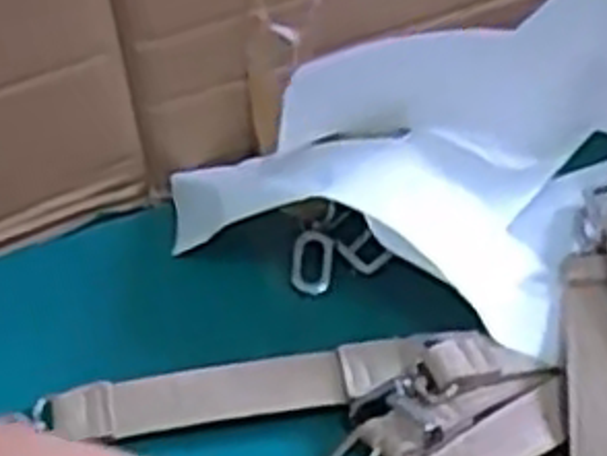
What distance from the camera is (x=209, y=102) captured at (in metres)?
0.551

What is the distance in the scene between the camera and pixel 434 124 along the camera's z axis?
542mm

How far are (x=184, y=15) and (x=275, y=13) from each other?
0.042 metres

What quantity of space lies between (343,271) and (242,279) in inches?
1.75

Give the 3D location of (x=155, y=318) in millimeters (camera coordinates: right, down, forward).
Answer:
(-65, 40, 528)

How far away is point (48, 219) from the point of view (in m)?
0.549

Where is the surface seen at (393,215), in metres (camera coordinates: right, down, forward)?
(0.037, -0.005, 0.492)

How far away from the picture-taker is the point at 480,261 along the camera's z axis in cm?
50.7

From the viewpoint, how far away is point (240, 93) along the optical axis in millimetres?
552

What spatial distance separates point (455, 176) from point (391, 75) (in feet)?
0.176

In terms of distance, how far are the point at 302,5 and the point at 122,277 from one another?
5.68 inches

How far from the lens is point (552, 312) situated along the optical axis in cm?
49.5

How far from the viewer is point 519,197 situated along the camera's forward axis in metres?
0.543

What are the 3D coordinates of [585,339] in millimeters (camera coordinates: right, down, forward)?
(112, 44, 475)

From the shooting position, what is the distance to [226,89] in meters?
0.550

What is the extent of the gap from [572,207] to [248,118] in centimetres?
15.4

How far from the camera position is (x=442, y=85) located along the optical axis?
0.529m
